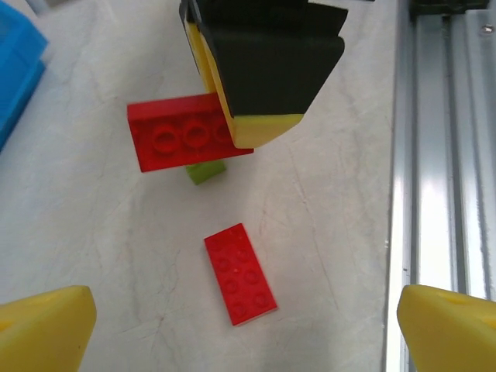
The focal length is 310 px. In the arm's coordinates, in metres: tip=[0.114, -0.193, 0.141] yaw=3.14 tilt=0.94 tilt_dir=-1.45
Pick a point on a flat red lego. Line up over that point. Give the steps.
Flat red lego: pixel (240, 273)
Where the gripper would land: (278, 324)
Gap right in the picture ≈ -0.023 m
Gap up in the picture ≈ 0.032 m
Picture right, in the arm's axes = (cos(yaw), sin(yaw)) = (cos(3.14), sin(3.14)) = (-1.000, 0.002)
Picture up, in the arm's axes = (-sin(yaw), cos(yaw)) = (-0.002, -1.000)
Move = gap right · picture right + gap up · picture up = -0.023 · (-1.000, 0.002) + 0.032 · (-0.002, -1.000) = (0.023, -0.032) m
New position = tip + move = (0.114, -0.193) + (0.023, -0.032) = (0.137, -0.225) m
Length of the move = √(0.023² + (-0.032)²) = 0.039 m
Lined up before the move (within 0.02 m)? 0.039 ≥ 0.02, so no
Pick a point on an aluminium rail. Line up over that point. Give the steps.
Aluminium rail: pixel (442, 155)
Where the gripper would land: (278, 324)
Gap right in the picture ≈ 0.137 m
Gap up in the picture ≈ 0.119 m
Picture right, in the arm's axes = (cos(yaw), sin(yaw)) = (cos(3.14), sin(3.14)) = (-1.000, 0.002)
Picture up, in the arm's axes = (-sin(yaw), cos(yaw)) = (-0.002, -1.000)
Move = gap right · picture right + gap up · picture up = 0.137 · (-1.000, 0.002) + 0.119 · (-0.002, -1.000) = (-0.137, -0.119) m
New position = tip + move = (0.114, -0.193) + (-0.137, -0.119) = (-0.023, -0.312) m
Length of the move = √((-0.137)² + (-0.119)²) = 0.181 m
Lined up before the move (within 0.02 m)? 0.181 ≥ 0.02, so no
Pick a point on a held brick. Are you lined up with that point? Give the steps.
Held brick: pixel (182, 139)
Where the gripper would land: (278, 324)
Gap right in the picture ≈ -0.036 m
Gap up in the picture ≈ 0.082 m
Picture right, in the arm's axes = (cos(yaw), sin(yaw)) = (cos(3.14), sin(3.14)) = (-1.000, 0.002)
Picture up, in the arm's axes = (-sin(yaw), cos(yaw)) = (-0.002, -1.000)
Move = gap right · picture right + gap up · picture up = -0.036 · (-1.000, 0.002) + 0.082 · (-0.002, -1.000) = (0.036, -0.082) m
New position = tip + move = (0.114, -0.193) + (0.036, -0.082) = (0.150, -0.275) m
Length of the move = √(0.036² + (-0.082)²) = 0.090 m
Lined up (within 0.02 m)? 0.090 ≥ 0.02, so no
